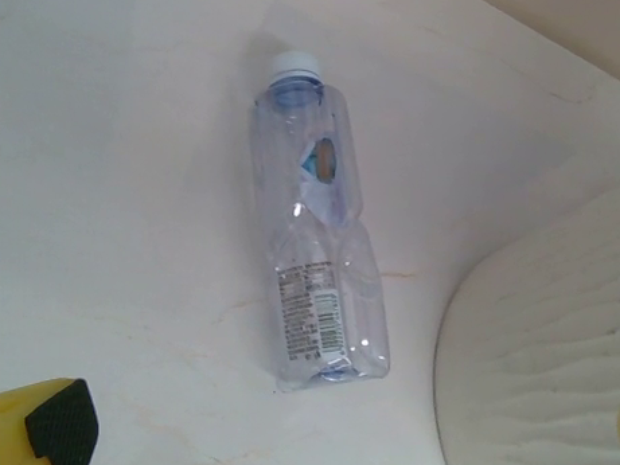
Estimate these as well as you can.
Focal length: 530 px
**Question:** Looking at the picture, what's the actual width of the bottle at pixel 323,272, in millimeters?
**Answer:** Roughly 53 millimeters.

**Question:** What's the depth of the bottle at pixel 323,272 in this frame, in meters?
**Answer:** Maybe 0.245 meters.

